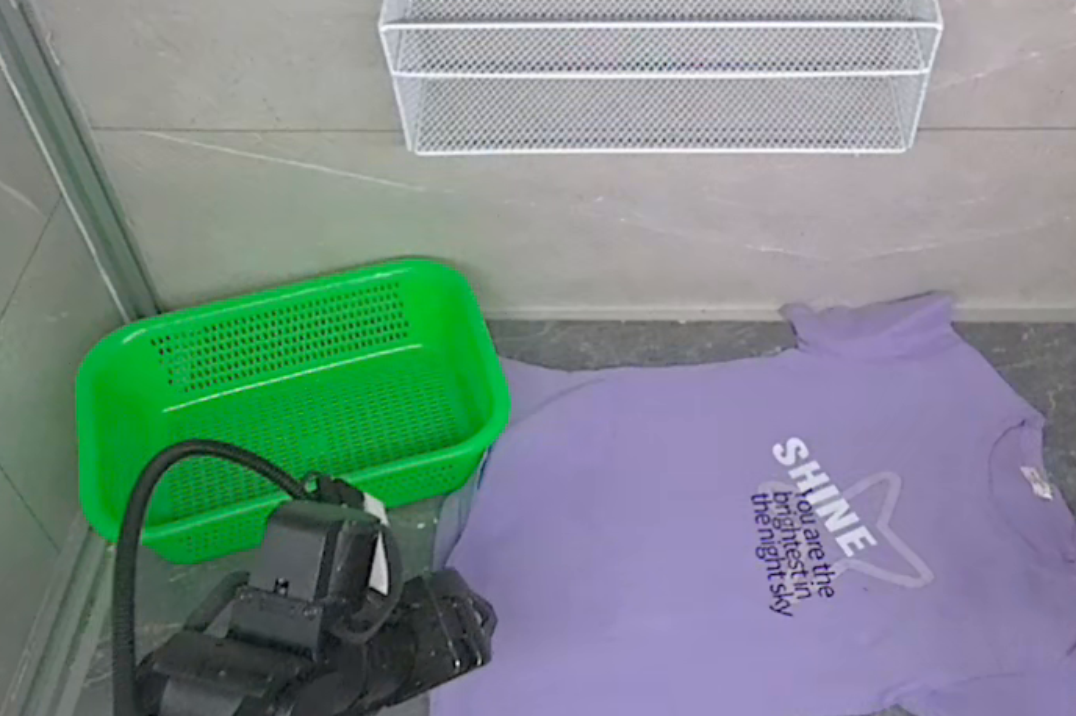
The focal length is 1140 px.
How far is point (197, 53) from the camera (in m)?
1.02
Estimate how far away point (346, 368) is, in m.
1.18
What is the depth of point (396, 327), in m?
1.18
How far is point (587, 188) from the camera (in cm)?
114.0
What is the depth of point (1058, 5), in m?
0.99
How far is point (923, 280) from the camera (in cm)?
121.8
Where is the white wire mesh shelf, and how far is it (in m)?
(466, 61), 0.897 m
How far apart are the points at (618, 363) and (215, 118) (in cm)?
45.7
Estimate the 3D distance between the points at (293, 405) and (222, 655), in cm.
62.3
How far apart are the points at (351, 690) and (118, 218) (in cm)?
71.4
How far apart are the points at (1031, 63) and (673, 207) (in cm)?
36.0
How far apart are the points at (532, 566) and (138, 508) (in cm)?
46.7
